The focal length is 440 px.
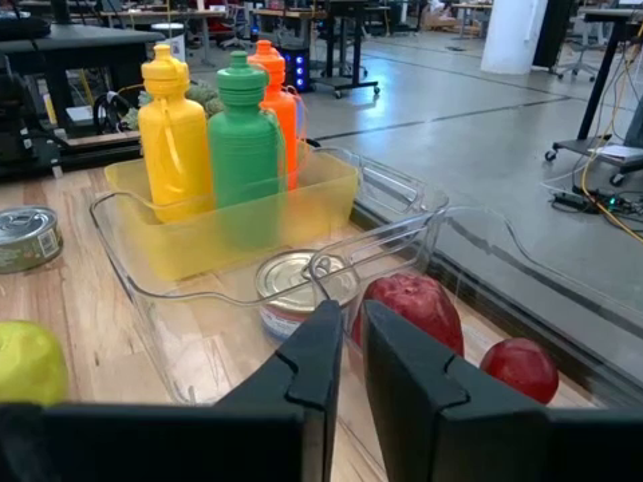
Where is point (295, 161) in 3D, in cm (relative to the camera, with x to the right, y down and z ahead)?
(-3.3, -9.9, 54.3)

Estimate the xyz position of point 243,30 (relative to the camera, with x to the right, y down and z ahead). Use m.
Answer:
(-1.046, -2.810, 5.763)

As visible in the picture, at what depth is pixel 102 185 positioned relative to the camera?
2.053ft

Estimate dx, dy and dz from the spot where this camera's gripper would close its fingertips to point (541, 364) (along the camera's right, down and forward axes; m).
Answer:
(0.136, 0.062, 0.177)

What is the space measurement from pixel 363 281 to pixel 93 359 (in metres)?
0.220

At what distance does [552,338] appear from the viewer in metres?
0.342

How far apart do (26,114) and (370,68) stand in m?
5.909

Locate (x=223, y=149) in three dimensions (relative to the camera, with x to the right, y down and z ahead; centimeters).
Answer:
(-9.7, -9.0, 42.5)

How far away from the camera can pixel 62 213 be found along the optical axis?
1.796ft

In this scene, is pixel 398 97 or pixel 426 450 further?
pixel 398 97

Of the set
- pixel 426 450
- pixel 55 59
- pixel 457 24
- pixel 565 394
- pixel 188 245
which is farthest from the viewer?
pixel 457 24

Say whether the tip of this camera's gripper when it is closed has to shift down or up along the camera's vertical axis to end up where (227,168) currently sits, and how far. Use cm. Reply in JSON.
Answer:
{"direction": "up", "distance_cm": 9.2}

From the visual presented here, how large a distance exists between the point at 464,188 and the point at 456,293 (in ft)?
8.392

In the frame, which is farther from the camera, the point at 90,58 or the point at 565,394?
the point at 90,58

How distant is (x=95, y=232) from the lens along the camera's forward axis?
1.670ft

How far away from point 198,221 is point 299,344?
0.350 m

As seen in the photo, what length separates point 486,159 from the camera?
3286 mm

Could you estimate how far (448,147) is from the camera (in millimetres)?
3477

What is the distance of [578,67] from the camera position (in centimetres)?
585.4

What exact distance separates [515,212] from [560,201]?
34.8 cm

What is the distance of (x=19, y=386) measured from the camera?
24.6cm

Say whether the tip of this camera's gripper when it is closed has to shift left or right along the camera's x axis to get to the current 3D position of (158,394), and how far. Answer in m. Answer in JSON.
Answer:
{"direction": "left", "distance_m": 0.125}

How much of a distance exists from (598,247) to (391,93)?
3412mm

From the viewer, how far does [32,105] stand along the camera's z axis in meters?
0.644

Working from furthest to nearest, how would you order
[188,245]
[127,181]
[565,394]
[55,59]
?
1. [55,59]
2. [127,181]
3. [188,245]
4. [565,394]

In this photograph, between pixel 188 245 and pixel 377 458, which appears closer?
pixel 377 458

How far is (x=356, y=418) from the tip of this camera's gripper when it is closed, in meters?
0.215
